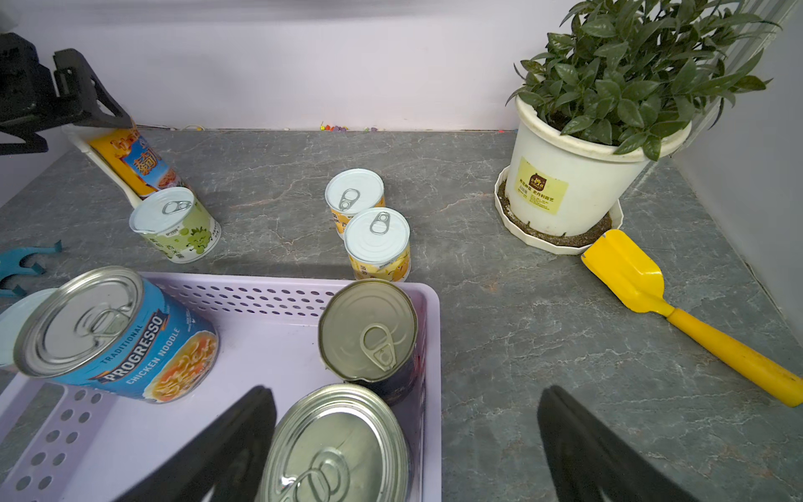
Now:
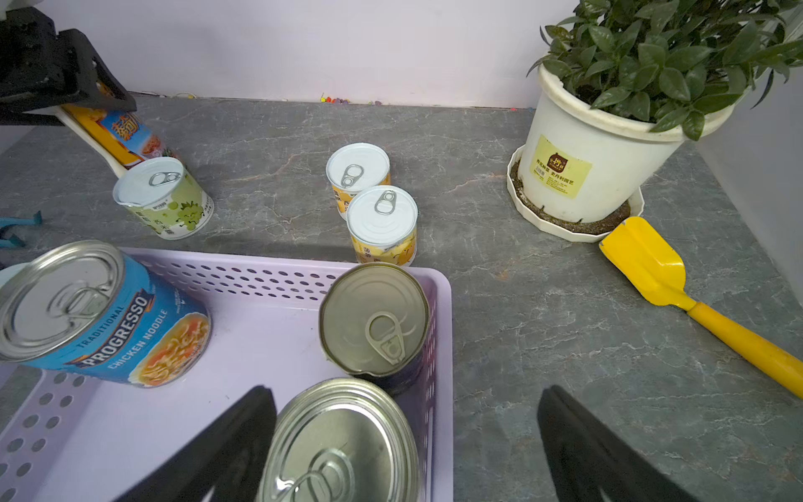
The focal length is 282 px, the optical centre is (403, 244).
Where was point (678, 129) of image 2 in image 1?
[639, 151]
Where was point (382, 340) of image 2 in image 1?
[375, 349]
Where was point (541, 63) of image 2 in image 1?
[517, 94]
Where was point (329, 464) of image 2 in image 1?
[327, 462]
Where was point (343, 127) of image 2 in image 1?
[342, 153]
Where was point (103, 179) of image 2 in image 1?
[118, 208]
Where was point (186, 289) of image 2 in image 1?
[196, 309]
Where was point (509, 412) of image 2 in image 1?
[499, 418]
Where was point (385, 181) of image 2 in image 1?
[380, 203]
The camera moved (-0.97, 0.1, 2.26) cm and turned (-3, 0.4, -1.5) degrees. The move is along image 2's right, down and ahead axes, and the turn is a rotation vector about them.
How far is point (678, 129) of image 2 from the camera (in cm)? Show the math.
Same point in image 1: (639, 151)
Lens distortion: small, but non-square pixels can throw off triangulation
Depth ≈ 22.6 cm
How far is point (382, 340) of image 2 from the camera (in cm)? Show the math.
Same point in image 1: (375, 349)
Lens distortion: small
With the camera's turn undone = (375, 349) rotated by (3, -0.4, 1.5) degrees = (371, 332)
Disparity in x = 371 - 382 = -11 px
Pixels from centre = 371 - 403 = -32 px
Depth = (focal length · move right - pixels from centre · move ahead) / disparity = (282 · (-0.97) - (-32) · 2.26) / (-11) = (-273.54 - (-72.32)) / (-11) = -201.22 / (-11) = 18.3 cm
